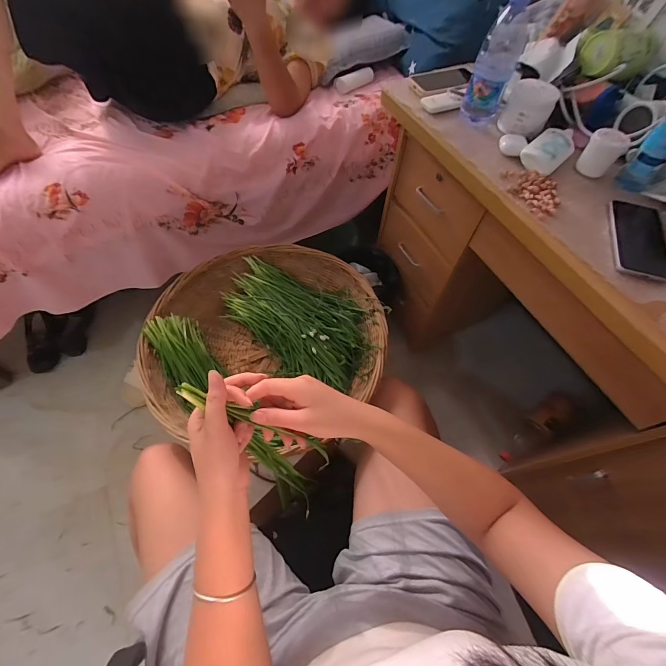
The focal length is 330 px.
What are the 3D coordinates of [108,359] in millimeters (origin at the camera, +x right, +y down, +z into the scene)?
(-807, 97, 1202)

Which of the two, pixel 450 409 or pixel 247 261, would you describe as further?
pixel 450 409

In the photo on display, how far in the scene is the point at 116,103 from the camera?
0.978 meters

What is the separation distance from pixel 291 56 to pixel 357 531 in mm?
1252

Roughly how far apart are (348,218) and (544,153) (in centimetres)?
64.4

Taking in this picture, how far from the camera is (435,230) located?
34.08 inches

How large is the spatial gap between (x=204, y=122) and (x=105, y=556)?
125.3 cm

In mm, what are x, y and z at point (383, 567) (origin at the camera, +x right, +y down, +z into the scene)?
(73, 340, 486)

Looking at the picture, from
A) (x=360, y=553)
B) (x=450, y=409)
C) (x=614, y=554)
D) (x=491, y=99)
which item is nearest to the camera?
(x=360, y=553)

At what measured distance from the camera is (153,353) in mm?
652

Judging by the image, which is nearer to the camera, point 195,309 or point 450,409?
point 195,309

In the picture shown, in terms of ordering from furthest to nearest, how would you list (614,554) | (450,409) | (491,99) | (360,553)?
(450,409) > (614,554) > (491,99) > (360,553)

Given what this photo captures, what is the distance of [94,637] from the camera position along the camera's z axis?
2.717 ft

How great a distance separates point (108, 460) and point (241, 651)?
91.0 centimetres

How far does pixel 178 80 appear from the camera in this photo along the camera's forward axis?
0.959 meters

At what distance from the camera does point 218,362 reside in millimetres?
725

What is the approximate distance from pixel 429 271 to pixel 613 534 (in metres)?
0.727

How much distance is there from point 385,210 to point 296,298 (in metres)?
0.473

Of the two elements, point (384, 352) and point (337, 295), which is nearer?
point (384, 352)

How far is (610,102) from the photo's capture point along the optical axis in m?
0.638

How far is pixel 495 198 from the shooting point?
589mm

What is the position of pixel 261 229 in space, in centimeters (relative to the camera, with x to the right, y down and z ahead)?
(-21.7, -31.7, 102.1)

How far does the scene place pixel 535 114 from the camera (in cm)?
61.0
